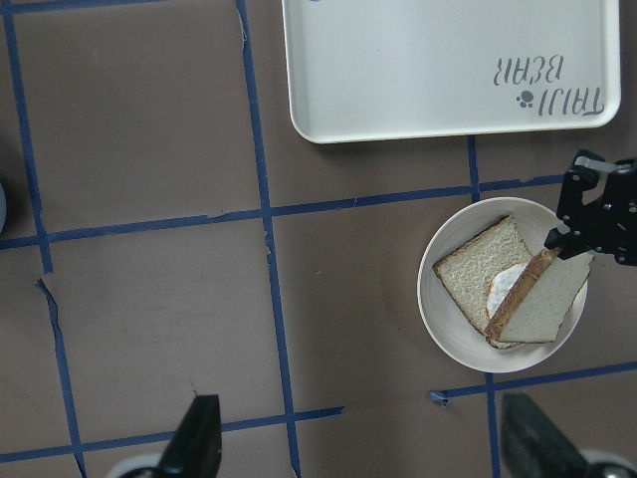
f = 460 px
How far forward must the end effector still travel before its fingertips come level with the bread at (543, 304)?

approx. 31.9 cm

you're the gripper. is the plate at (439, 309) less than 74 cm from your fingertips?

yes

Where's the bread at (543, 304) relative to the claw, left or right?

right

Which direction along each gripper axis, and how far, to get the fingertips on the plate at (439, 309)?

right 12.0 cm / down 6.3 cm / forward 36.6 cm

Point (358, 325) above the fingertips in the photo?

yes

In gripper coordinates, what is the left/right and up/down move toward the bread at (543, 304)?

right 21.7 cm / down 4.5 cm

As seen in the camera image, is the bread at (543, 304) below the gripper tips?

no

